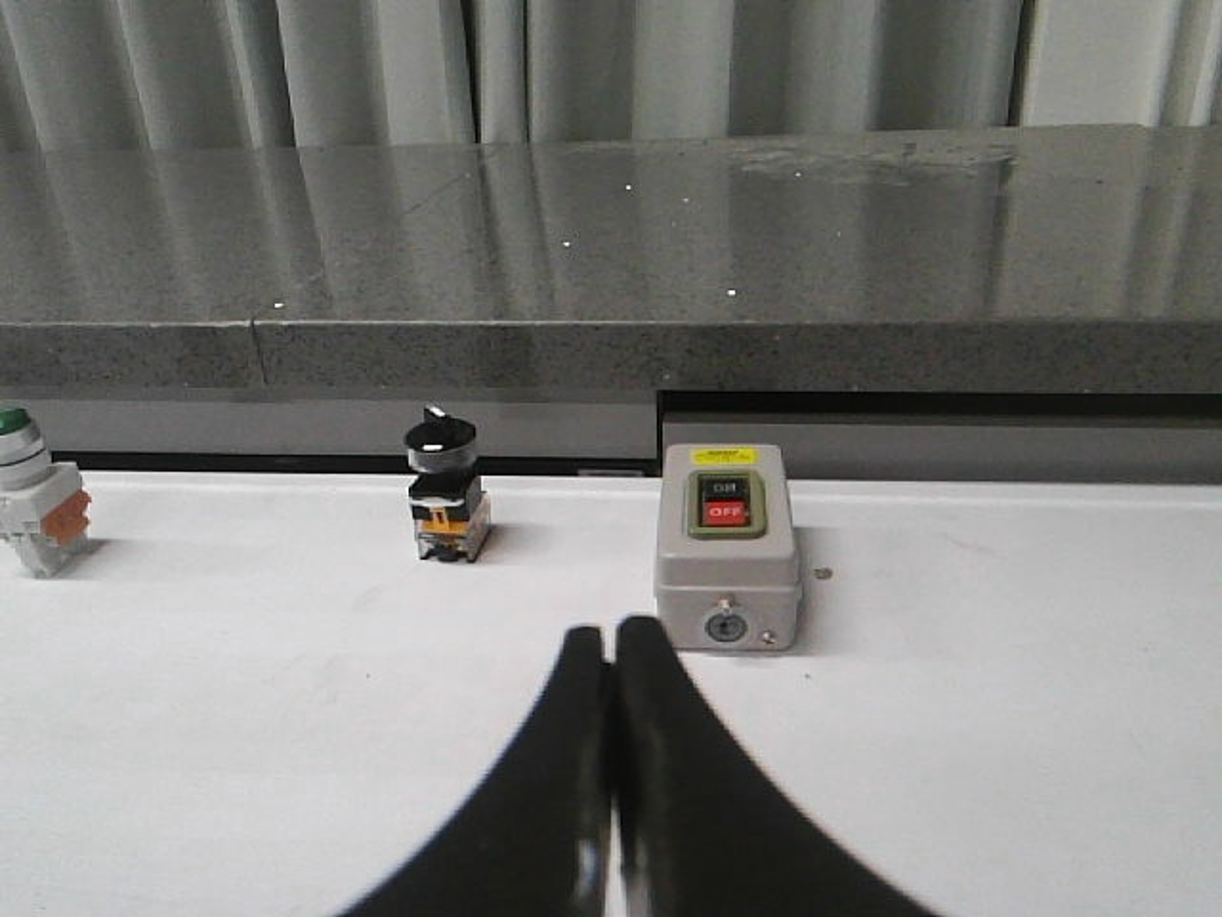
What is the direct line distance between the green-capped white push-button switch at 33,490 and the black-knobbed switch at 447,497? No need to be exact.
8 inches
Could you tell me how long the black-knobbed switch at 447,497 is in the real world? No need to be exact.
3 inches
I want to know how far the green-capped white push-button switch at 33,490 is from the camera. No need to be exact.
18 inches
